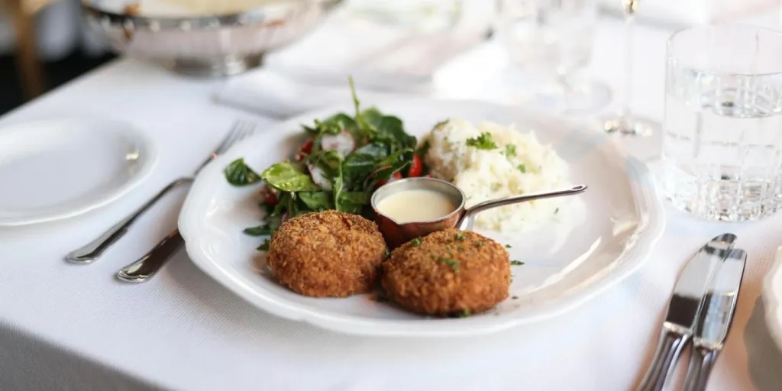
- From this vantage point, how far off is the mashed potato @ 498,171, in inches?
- Close to 27.4 inches.
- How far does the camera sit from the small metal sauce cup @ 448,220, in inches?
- It's about 25.3 inches away.
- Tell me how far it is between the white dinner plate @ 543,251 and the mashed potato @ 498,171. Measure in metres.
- Around 0.069 metres.
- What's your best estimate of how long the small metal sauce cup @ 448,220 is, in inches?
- My estimate is 5.0 inches.
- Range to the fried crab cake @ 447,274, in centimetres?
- Looks like 57.9 centimetres.
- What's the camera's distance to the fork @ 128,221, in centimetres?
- It's roughly 69.4 centimetres from the lens.
